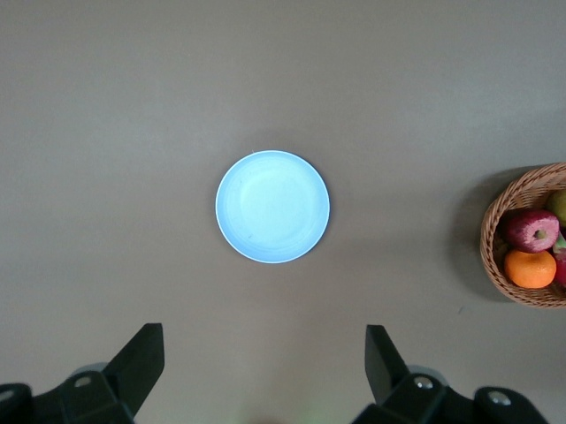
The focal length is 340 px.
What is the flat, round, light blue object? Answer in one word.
Plate
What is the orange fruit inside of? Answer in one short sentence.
The orange fruit is in a woven basket.
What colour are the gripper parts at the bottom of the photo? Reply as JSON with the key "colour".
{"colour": "black"}
Could you tell me how far apart the spot at (531, 230) and the blue plate at (272, 206) really are?
41.6cm
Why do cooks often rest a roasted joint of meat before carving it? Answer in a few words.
To keep the juices in
